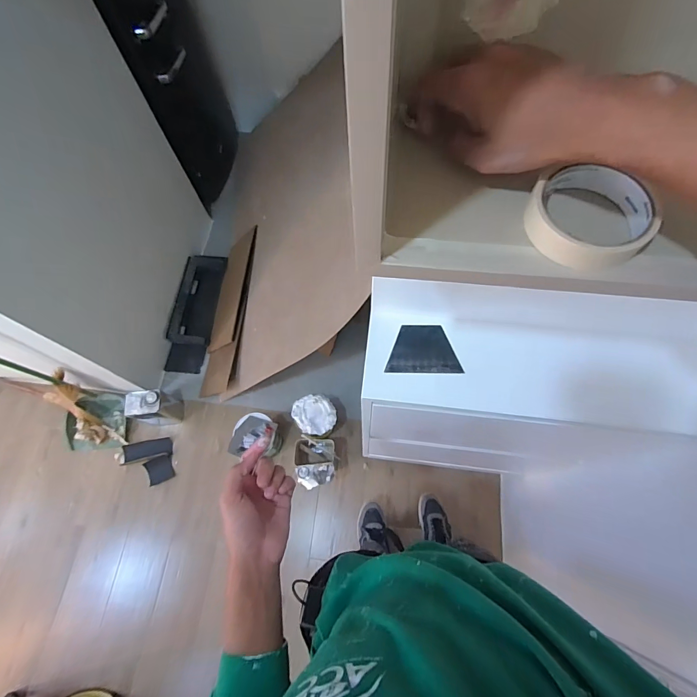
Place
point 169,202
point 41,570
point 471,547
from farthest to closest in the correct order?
point 169,202 → point 41,570 → point 471,547

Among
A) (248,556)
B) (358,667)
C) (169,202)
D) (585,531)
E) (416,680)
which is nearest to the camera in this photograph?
(416,680)

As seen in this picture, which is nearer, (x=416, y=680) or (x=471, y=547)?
(x=416, y=680)

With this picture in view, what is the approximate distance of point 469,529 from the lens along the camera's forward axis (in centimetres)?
163.9

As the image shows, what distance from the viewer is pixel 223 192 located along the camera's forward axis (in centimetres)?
234.4

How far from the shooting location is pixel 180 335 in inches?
77.26

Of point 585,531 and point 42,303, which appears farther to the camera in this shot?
point 42,303

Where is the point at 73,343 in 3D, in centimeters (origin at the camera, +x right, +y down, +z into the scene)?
(-115.0, -2.2, 158.2)

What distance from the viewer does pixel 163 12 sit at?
1.685 meters

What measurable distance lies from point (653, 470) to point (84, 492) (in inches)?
81.53

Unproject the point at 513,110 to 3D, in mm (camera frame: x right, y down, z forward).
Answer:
(113, -163, 260)

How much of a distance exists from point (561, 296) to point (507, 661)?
690 mm

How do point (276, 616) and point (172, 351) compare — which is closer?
point (276, 616)

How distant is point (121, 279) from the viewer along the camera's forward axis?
175.0 centimetres

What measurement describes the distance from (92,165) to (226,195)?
848 millimetres

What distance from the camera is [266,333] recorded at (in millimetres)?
1660

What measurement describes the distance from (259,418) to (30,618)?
123.6cm

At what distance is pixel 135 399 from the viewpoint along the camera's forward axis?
163.2 centimetres

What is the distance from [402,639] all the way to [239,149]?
2756 millimetres

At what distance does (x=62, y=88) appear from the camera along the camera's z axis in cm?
137.6

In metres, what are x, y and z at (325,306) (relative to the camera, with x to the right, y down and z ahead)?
(-0.094, -0.167, 1.500)

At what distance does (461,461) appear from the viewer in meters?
1.387

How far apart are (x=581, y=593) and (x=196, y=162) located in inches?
98.09
